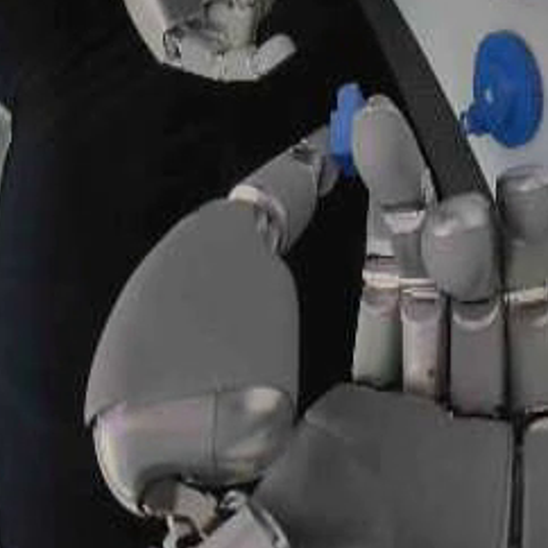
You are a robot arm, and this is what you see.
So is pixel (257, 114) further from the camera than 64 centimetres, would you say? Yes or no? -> Yes
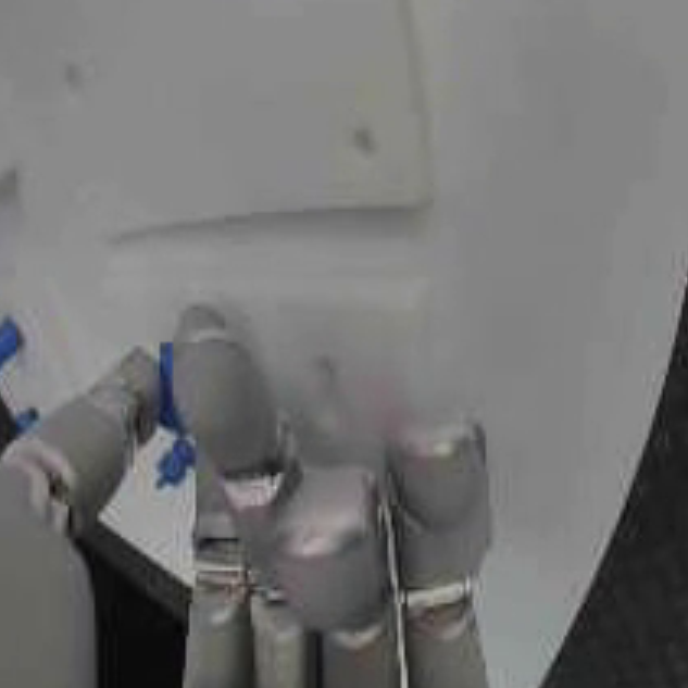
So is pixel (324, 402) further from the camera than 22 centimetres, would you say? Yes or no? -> No
